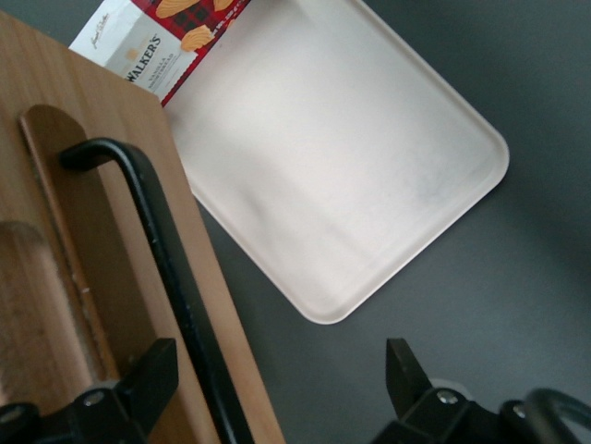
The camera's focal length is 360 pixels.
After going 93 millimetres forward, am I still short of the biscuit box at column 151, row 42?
Yes.
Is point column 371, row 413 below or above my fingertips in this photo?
Below.
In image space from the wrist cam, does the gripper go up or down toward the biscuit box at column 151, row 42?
Up.
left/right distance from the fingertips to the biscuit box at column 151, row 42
Left 131 millimetres.
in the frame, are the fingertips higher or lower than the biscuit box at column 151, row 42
Lower.
